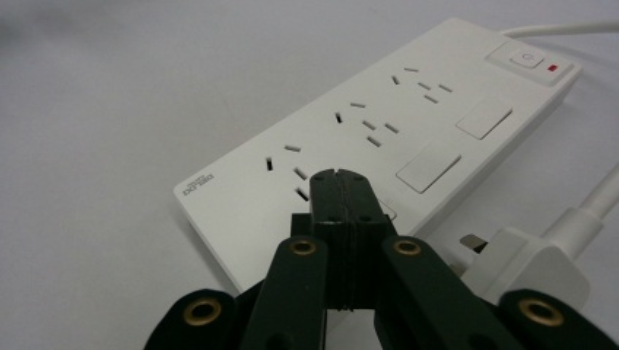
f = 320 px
Placing a thin print of this photo face down on a lightbox and looking down through the paper, which side would the white plug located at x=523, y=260 appear on: right or left? Left.
If I tell someone to run a cable straight from the camera to one object, which needs more cable, the white plug or the white power strip? The white power strip.
Would it be correct to say the switch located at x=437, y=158 sits farther from the lens than the white plug? Yes.
Excluding the object nearer the left edge of the view, which one remains, the white plug or the white power strip? The white plug.
If arms enter from the left and right edges of the photo and the nearer arm always does the grasp, should the right arm take the switch? Yes.
